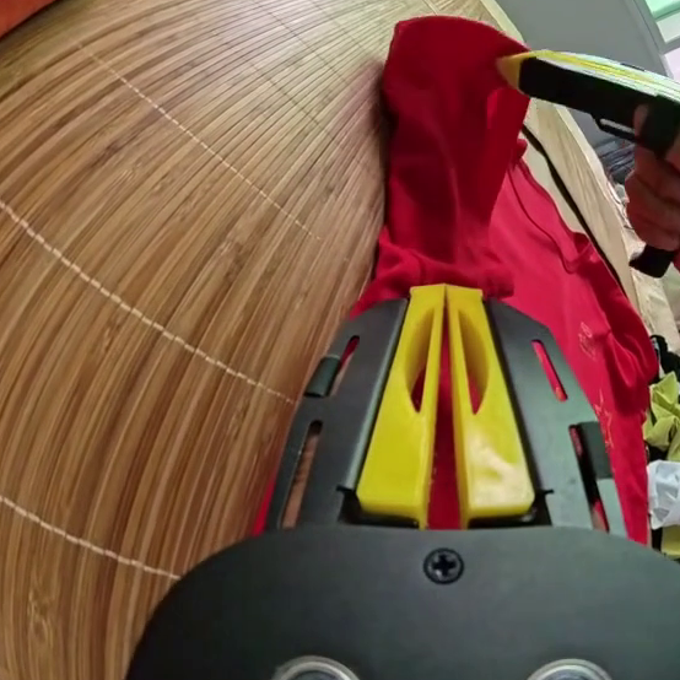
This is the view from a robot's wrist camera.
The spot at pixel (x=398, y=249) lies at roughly 22.6 cm from the camera.
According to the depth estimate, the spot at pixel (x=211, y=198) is 16.3 cm from the camera.
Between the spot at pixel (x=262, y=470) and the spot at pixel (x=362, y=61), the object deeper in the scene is the spot at pixel (x=362, y=61).
